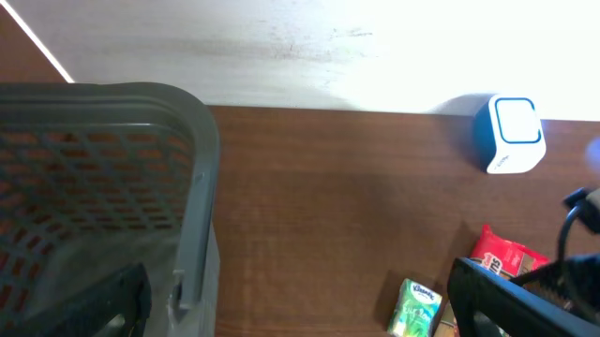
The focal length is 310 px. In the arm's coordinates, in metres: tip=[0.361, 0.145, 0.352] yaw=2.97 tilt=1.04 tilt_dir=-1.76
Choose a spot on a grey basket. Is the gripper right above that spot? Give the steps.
Grey basket: pixel (109, 146)
Where the gripper would land: below the picture
Gap right in the picture: about -0.174 m
Gap up in the picture: about 0.145 m
Picture right, in the arm's axes = (cos(yaw), sin(yaw)) = (cos(2.97), sin(2.97)) = (-0.985, 0.171)
Picture up, in the arm's axes = (-sin(yaw), cos(yaw)) = (-0.171, -0.985)
Move = gap right * picture right + gap up * picture up = -0.174 * (-0.985, 0.171) + 0.145 * (-0.171, -0.985) = (0.147, -0.173) m
Goal = tip + move = (0.361, 0.145) + (0.147, -0.173) = (0.508, -0.028) m
Length of the move = sqrt(0.147^2 + (-0.173)^2) = 0.227 m
Lined up (within 0.02 m)? 0.227 >= 0.02, so no
